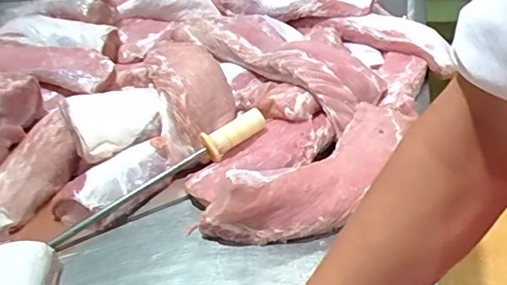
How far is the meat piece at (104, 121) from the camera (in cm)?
86.6
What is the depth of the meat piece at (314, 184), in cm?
74.2
